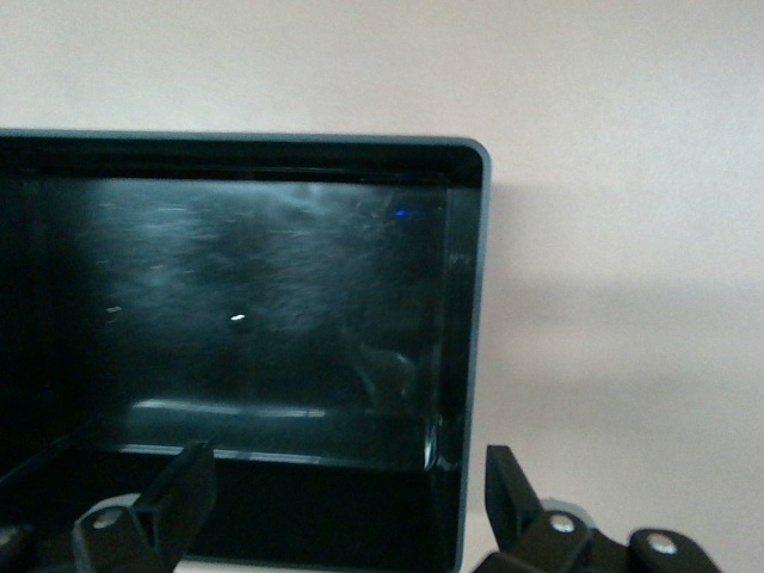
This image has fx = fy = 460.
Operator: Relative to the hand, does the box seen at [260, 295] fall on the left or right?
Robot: Left, I think.
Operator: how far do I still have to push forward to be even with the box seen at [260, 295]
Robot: 171 mm along the approach axis.
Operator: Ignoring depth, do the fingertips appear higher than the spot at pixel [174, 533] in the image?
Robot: Yes.
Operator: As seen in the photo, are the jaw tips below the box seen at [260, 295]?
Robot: Yes.
